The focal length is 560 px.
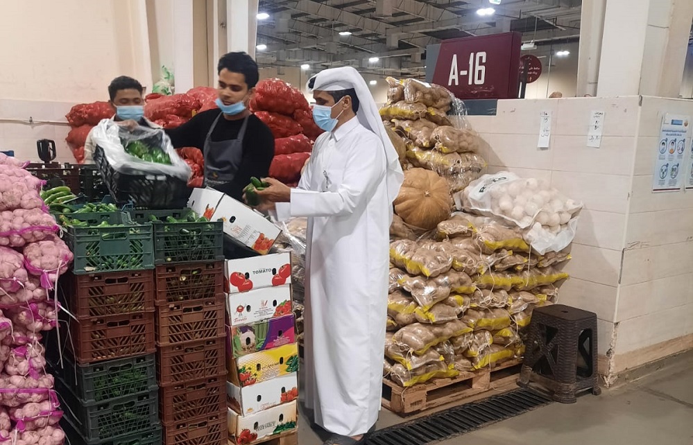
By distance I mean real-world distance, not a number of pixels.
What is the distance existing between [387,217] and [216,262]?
0.87 meters

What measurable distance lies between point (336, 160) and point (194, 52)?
13.8 ft

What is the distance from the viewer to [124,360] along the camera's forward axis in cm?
211

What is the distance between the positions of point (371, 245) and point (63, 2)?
4.87m

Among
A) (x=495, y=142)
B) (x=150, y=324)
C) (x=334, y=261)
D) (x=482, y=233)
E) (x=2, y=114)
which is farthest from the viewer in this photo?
(x=2, y=114)

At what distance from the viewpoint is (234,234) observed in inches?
94.3

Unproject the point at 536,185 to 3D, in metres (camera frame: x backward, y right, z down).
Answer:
(-3.72, 1.27, -0.25)

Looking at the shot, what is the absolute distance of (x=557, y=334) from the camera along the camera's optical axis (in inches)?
133

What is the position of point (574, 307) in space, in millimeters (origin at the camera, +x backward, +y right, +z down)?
(-3697, 1513, 565)

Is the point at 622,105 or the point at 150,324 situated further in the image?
the point at 622,105

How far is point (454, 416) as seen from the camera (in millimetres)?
3135

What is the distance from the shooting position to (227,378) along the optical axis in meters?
2.48

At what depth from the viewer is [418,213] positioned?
11.6 feet

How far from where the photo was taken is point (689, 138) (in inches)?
152

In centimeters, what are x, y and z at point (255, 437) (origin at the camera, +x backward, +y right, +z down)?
(-247, -40, 96)

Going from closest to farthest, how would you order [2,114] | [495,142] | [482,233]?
[482,233]
[495,142]
[2,114]

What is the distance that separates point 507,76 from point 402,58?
15.9 m

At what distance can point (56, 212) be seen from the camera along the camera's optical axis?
89.7 inches

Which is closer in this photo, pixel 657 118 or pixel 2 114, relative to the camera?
pixel 657 118

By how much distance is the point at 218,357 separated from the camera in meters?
2.32

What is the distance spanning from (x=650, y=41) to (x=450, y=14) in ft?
32.9

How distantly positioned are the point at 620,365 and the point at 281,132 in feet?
9.70

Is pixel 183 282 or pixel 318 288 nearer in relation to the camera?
pixel 183 282
